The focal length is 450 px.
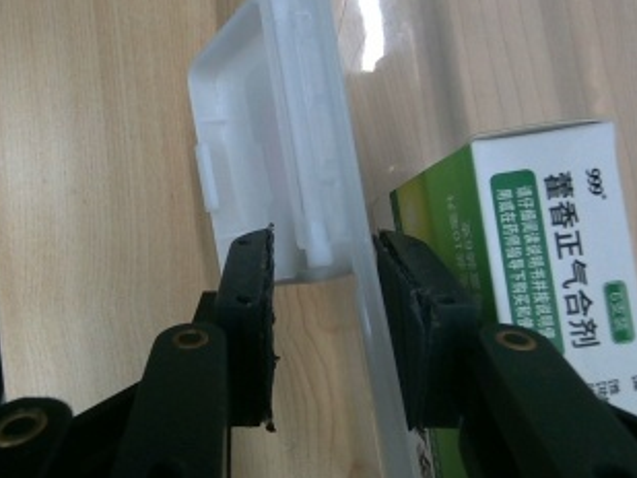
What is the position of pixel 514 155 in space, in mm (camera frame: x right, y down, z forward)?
(37, -16, 89)

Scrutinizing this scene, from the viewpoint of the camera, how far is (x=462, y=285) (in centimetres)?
8.5

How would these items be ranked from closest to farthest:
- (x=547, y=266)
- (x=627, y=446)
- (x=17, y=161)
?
(x=627, y=446) → (x=547, y=266) → (x=17, y=161)

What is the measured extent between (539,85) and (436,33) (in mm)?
47

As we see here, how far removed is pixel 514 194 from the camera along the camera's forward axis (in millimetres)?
89

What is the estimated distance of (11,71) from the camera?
6.87 inches

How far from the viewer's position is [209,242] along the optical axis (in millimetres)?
177

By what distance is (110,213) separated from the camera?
175 mm

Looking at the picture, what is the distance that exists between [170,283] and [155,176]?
0.044 metres

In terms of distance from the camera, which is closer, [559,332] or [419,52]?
[559,332]

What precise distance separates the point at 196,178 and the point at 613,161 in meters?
0.138

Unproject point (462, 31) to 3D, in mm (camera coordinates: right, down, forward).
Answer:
(60, -86, 190)

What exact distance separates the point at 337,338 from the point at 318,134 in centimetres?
11.1

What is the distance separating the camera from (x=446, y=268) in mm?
85

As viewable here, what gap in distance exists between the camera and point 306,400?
0.177 m

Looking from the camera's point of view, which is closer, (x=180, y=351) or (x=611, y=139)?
(x=180, y=351)

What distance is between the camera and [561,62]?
192 millimetres
